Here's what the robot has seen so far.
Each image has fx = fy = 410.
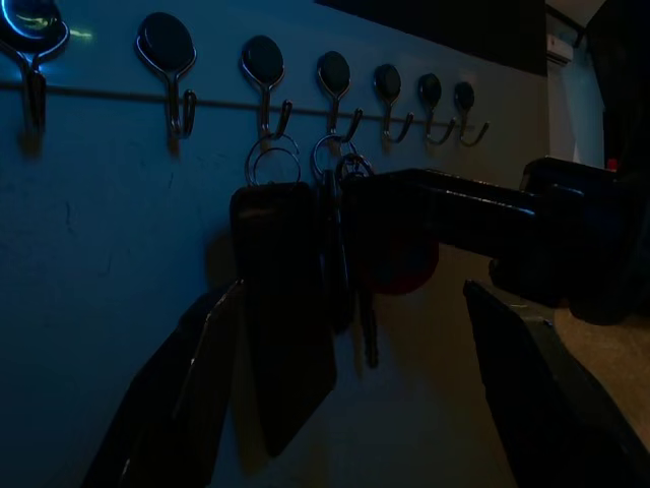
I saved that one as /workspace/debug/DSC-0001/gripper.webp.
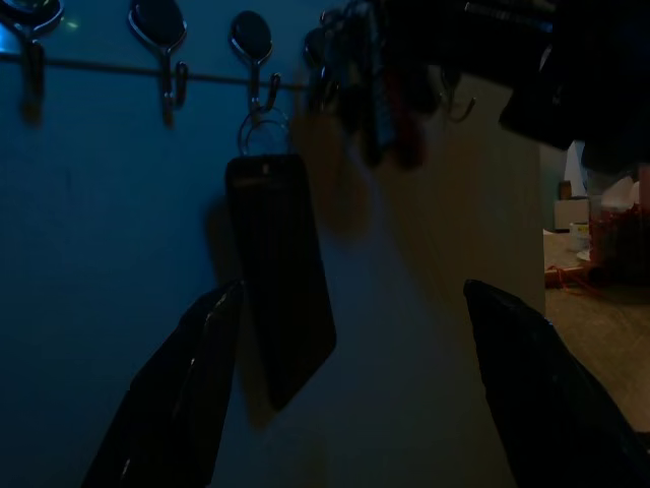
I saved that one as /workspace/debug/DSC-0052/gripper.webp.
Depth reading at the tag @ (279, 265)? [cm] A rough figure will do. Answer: 17 cm
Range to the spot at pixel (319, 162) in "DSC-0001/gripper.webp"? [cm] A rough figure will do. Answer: 18 cm
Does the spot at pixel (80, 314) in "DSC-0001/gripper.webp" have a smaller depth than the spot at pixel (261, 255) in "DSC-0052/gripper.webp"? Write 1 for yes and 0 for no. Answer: 1
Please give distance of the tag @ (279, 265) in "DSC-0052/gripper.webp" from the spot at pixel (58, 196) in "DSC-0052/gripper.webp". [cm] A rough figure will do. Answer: 8 cm
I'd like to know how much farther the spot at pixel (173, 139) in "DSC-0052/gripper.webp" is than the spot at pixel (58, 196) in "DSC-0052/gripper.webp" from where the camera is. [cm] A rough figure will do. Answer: 3 cm
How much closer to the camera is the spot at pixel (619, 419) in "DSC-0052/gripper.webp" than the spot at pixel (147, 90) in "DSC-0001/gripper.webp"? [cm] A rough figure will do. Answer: 6 cm
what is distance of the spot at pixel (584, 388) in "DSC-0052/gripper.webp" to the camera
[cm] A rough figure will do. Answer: 7 cm
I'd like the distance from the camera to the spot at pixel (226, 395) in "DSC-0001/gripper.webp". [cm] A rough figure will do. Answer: 9 cm
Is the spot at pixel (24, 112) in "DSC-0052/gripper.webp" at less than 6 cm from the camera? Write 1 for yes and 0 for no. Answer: 0
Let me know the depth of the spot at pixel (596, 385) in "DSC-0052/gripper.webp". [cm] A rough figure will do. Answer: 7 cm
